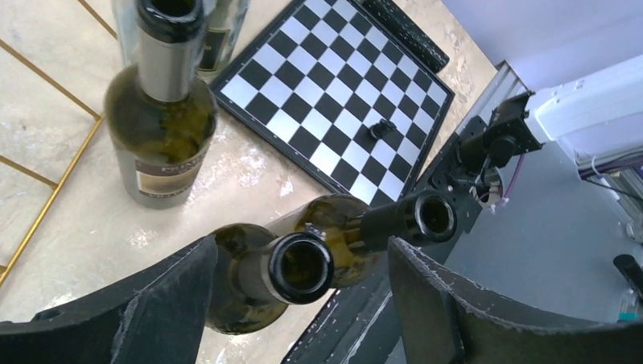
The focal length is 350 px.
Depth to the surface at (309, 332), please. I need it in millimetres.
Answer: 423 millimetres
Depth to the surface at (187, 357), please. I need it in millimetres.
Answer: 111 millimetres
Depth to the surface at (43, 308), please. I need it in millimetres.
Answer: 324 millimetres
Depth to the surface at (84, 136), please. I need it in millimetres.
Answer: 377 millimetres
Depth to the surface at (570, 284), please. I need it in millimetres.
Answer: 648 millimetres
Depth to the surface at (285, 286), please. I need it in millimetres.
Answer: 136 millimetres
